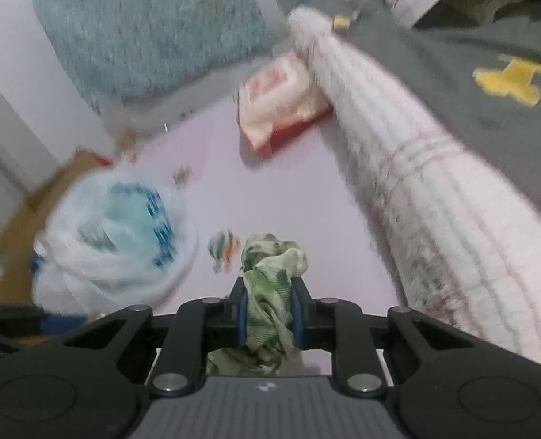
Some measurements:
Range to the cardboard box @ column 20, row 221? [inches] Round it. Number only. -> 23
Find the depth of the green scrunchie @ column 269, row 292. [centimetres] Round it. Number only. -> 13
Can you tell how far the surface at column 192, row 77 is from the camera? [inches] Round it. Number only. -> 70
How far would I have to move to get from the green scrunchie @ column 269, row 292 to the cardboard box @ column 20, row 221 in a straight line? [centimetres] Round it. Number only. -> 73
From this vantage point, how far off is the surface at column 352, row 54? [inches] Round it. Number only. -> 12
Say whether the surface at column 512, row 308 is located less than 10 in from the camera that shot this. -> Yes.
